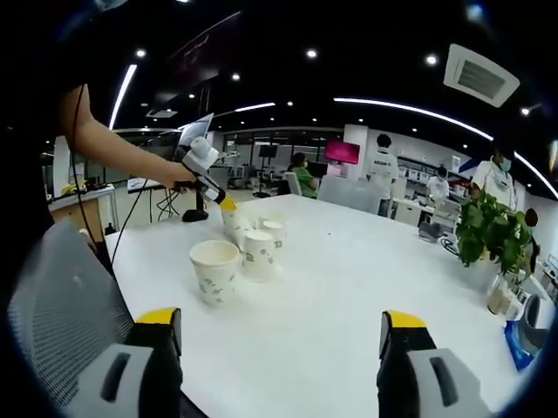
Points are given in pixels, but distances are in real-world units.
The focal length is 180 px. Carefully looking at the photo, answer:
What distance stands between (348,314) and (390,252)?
0.379m

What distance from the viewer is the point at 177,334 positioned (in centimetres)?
7.9

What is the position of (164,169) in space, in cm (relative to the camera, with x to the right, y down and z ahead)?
(-25.7, -12.4, 34.1)

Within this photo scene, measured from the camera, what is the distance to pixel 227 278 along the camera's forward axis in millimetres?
245

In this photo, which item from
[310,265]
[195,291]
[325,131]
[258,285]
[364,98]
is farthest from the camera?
[325,131]

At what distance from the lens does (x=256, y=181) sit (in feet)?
16.308

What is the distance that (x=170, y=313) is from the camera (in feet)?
0.282

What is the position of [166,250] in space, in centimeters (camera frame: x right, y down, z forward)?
(-28.4, 6.5, 40.2)

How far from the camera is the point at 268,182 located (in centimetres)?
495.0

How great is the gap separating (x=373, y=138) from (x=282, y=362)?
17.990 feet

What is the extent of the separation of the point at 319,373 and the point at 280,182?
4797 millimetres

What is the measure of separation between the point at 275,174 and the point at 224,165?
1496mm

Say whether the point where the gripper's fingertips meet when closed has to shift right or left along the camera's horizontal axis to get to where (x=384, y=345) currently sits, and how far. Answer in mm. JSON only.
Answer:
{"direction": "right", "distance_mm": 47}

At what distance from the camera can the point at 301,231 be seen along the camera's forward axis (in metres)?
0.645

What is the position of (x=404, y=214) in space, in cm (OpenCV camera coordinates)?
(186.8, -15.0, 229.2)

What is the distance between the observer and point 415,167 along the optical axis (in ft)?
12.128

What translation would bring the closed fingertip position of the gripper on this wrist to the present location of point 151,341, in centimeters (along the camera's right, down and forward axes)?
(-7.0, -0.1, -7.1)

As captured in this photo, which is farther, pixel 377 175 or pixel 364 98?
pixel 364 98

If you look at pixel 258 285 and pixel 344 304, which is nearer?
pixel 344 304

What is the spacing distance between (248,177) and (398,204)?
3.837 metres

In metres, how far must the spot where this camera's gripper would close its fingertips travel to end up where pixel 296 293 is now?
0.208

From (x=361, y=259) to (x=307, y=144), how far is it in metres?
5.036

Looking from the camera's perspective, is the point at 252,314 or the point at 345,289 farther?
the point at 345,289

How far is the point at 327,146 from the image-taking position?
284.6 centimetres

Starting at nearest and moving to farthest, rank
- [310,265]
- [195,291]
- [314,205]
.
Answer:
[195,291], [310,265], [314,205]

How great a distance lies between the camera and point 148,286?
268mm

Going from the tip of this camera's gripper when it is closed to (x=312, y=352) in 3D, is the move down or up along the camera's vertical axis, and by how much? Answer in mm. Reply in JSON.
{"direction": "down", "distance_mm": 115}
